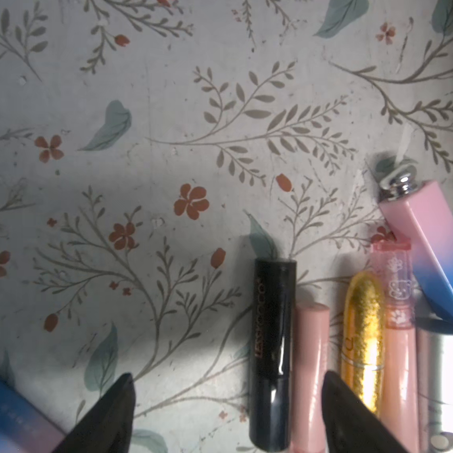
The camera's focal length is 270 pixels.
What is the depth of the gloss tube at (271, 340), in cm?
11.5
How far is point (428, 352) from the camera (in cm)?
13.2
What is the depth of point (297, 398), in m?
0.129
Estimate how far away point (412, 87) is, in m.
0.142
